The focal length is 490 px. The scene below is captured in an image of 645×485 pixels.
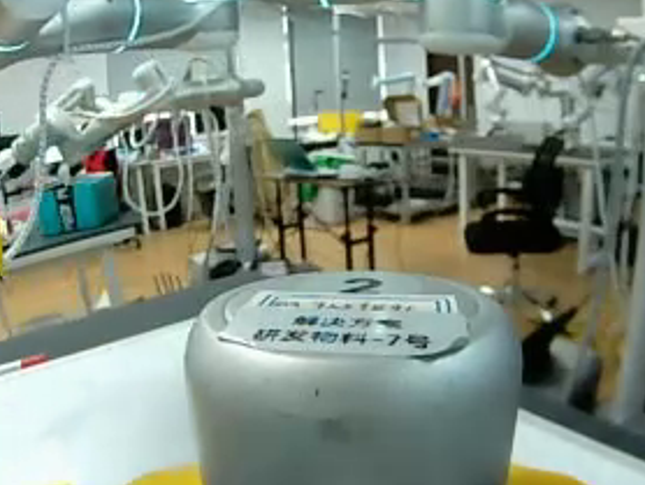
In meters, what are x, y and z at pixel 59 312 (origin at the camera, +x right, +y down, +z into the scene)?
(-1.652, 0.418, 2.739)

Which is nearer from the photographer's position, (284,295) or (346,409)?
(346,409)

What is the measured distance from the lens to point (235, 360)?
62 mm

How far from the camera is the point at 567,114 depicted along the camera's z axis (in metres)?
3.281

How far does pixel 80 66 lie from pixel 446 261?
13.089ft

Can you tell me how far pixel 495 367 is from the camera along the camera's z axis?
6.2cm

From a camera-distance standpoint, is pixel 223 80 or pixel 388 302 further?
pixel 223 80

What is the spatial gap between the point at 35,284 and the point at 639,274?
3824 mm

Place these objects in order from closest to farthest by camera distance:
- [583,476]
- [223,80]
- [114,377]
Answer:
1. [583,476]
2. [114,377]
3. [223,80]

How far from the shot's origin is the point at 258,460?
0.060 metres

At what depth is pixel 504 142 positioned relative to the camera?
341.4cm

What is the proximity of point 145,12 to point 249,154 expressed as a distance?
6.069ft

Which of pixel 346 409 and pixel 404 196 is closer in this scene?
pixel 346 409

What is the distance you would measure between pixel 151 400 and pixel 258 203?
7.841 feet

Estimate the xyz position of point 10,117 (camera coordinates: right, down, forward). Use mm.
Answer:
(-3163, -1264, 4121)

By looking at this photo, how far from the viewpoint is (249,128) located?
2.478 metres

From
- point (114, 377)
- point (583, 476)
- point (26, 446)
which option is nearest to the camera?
point (583, 476)

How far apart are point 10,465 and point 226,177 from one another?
2.225 metres

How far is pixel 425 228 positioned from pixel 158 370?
152.61 inches

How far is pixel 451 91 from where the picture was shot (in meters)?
5.075

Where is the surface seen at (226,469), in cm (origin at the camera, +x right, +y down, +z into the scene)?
(-1.4, 3.2, 6.4)

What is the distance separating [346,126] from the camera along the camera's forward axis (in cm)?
492.3

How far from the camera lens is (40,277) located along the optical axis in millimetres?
3558
